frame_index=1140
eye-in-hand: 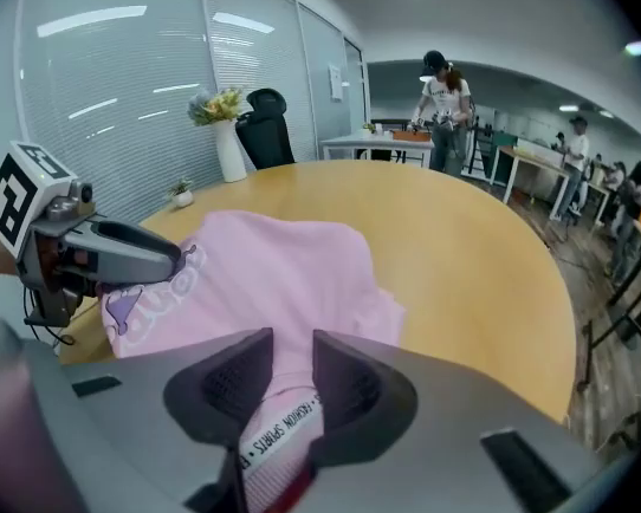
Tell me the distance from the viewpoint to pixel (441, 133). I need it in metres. Somewhere near 1.36 m.
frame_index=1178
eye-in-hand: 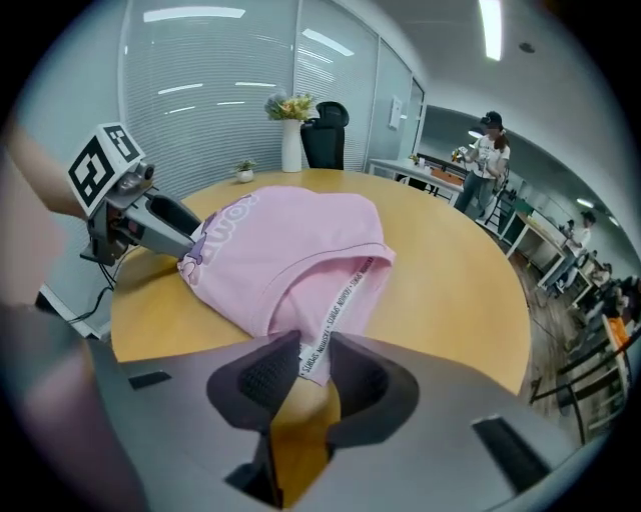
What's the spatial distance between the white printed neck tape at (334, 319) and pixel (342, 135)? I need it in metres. Somewhere around 0.95 m.
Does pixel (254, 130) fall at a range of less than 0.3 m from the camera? no
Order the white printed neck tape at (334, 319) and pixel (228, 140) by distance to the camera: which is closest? The white printed neck tape at (334, 319), by the look of it.
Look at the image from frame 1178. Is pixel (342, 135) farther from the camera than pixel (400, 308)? yes
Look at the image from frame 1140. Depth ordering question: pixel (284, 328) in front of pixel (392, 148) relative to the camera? yes
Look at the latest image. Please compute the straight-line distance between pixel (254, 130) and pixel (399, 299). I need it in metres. They're about 1.23 m apart.
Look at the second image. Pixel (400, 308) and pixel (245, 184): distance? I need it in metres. Roughly 0.57 m.
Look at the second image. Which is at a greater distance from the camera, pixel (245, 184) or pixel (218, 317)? That would be pixel (245, 184).
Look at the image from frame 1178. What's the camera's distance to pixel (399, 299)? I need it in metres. The camera is 0.15 m from pixel (399, 299).
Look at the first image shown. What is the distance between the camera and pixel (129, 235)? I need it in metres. Maybe 0.13 m.
